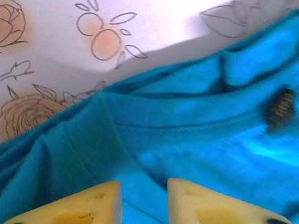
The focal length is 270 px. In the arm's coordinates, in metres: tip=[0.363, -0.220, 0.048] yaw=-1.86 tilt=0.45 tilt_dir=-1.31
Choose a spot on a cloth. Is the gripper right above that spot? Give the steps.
Cloth: at (226, 129)
Going straight down, the gripper lands at: (133, 176)
Offset right in the image ≈ 0.043 m
Offset up in the image ≈ 0.014 m
Image right, in the arm's axes = (cos(yaw), sin(yaw)) = (cos(-1.86), sin(-1.86)) = (-0.285, -0.958)
Image up, in the arm's axes = (-sin(yaw), cos(yaw)) = (0.958, -0.285)
Move = offset right * image right + offset up * image up = 0.043 * (-0.285, -0.958) + 0.014 * (0.958, -0.285) = (0.001, -0.045) m
Goal = tip + move = (0.363, -0.220) + (0.001, -0.045) = (0.364, -0.265) m
Distance to move = sqrt(0.001^2 + (-0.045)^2) = 0.045 m
Lined up (within 0.02 m)? 0.045 >= 0.02, so no
